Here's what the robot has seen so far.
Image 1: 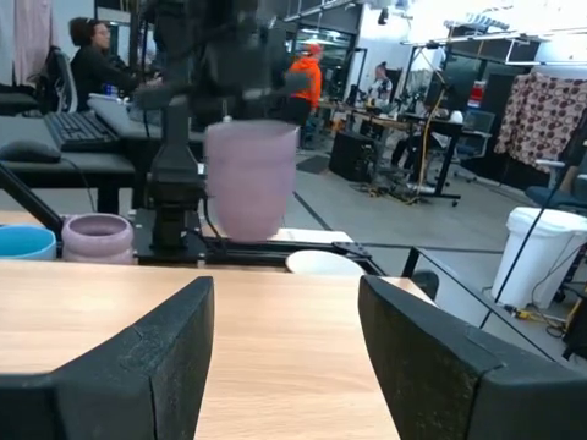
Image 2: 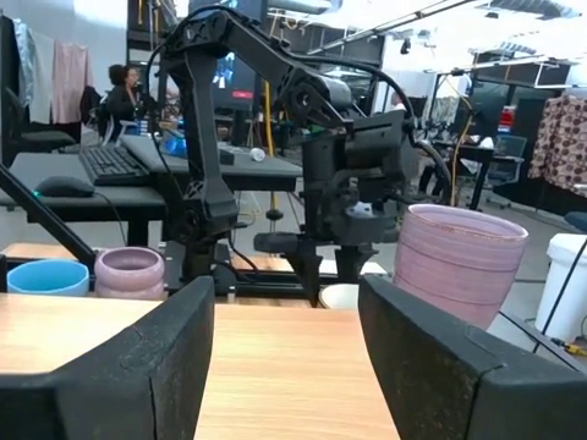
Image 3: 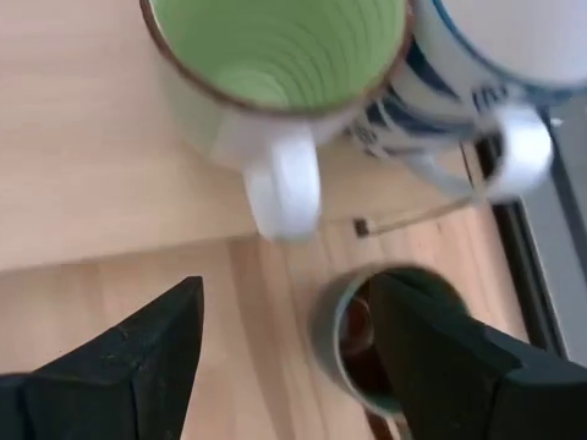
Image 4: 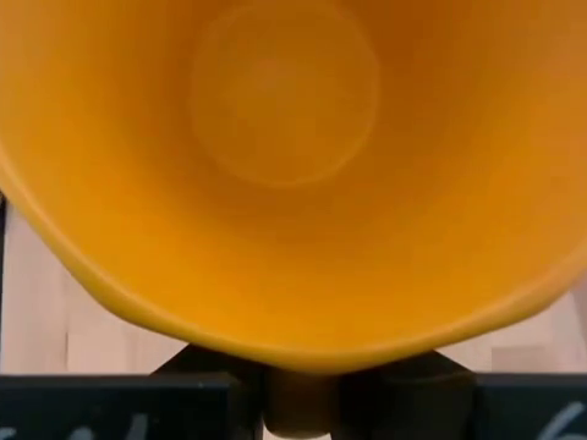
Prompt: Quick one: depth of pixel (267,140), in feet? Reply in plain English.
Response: I'd estimate 0.4 ft.

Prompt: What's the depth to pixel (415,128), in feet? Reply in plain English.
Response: Pixel (415,128) sits about 0.4 ft away.

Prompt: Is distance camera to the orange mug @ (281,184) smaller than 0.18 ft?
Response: No

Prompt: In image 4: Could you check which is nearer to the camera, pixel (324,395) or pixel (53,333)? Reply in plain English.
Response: I'd say pixel (324,395).

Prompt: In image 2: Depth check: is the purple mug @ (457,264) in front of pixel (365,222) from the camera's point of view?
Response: Yes

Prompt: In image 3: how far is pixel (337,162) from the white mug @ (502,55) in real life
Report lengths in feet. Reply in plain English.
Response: Around 0.4 ft, point to point.

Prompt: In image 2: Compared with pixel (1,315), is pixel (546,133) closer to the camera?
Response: No

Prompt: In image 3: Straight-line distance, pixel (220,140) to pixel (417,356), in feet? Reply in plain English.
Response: roughly 0.3 ft

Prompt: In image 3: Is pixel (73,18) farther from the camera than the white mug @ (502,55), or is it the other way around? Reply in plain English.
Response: Probably pixel (73,18).

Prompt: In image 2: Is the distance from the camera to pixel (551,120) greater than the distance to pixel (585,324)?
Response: Yes

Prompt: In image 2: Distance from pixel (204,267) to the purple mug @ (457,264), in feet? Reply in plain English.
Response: The distance is about 1.4 ft.

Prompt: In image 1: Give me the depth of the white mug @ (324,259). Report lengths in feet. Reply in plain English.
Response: The depth is 1.6 ft.

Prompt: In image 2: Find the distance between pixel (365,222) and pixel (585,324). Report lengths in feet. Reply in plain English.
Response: I get 8.6 ft.

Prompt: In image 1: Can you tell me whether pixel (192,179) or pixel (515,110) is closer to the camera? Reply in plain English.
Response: It looks like pixel (192,179) is nearer.

